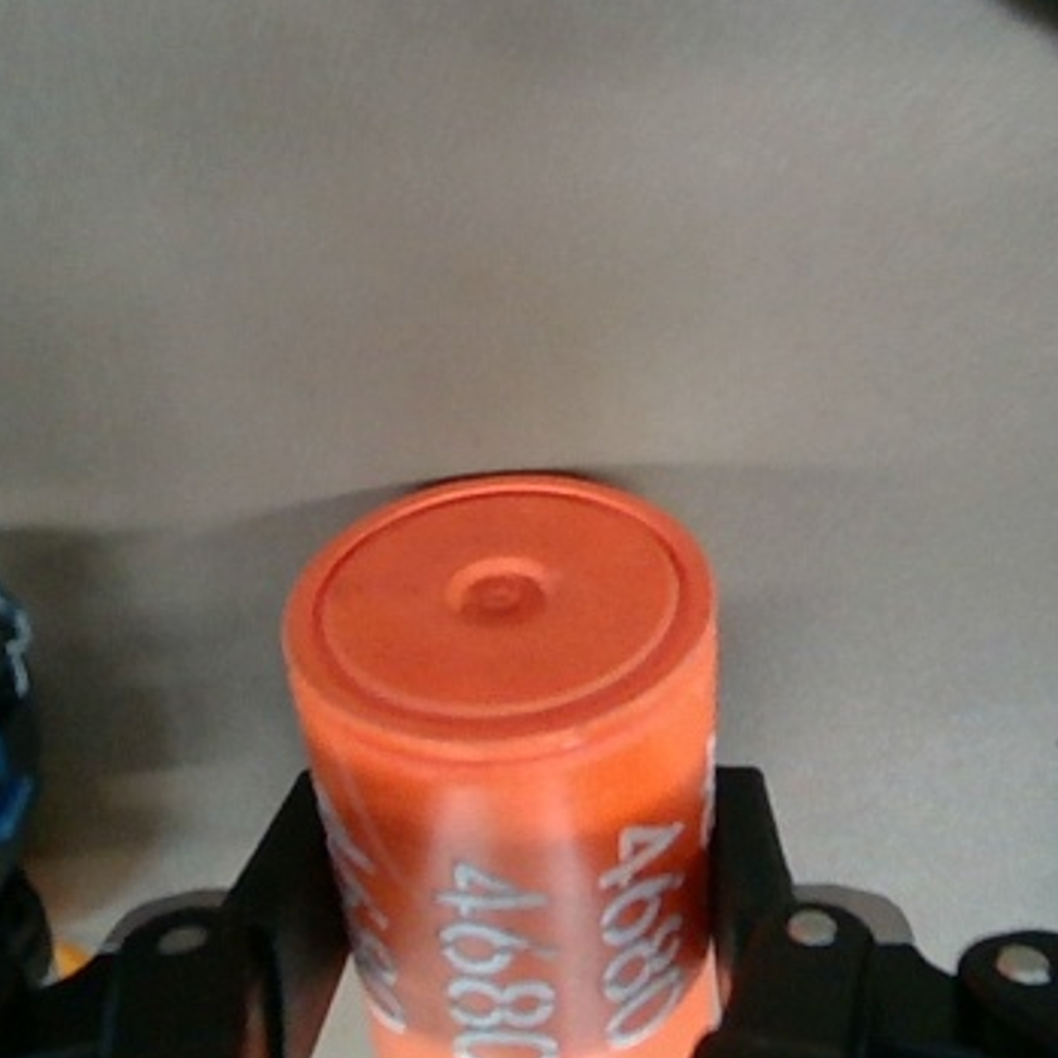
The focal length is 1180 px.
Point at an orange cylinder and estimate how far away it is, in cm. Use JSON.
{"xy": [507, 638], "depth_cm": 11.6}
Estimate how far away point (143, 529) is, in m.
0.14
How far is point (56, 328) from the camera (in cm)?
13.0
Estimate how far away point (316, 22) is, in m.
0.12
